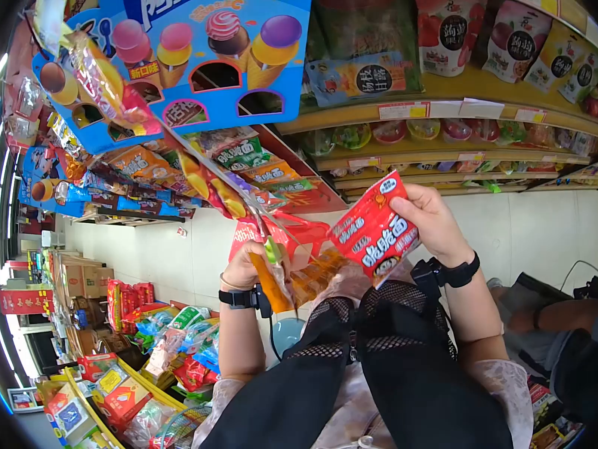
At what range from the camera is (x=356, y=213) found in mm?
256

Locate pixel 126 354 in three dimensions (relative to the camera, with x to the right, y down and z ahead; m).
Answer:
(-1.541, 1.175, 1.359)

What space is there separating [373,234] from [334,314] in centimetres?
20.7

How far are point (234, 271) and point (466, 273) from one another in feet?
1.163

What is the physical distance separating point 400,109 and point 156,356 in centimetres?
190.9

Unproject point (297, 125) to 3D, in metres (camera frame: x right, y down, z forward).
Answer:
(-0.004, -0.181, 0.393)

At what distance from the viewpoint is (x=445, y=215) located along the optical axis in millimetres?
237

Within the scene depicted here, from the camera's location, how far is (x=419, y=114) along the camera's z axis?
0.328m

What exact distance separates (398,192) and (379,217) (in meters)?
0.039

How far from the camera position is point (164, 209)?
0.576m

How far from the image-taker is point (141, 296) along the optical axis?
6.046 feet

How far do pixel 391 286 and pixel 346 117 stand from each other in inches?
12.86

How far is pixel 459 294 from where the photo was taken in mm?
260

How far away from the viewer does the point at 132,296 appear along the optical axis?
69.61 inches

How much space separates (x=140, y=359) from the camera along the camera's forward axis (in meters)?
1.394

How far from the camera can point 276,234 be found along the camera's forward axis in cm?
101.1

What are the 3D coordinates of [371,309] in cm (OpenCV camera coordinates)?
(12.9, 15.3, 37.5)

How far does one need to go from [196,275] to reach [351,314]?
1.756m
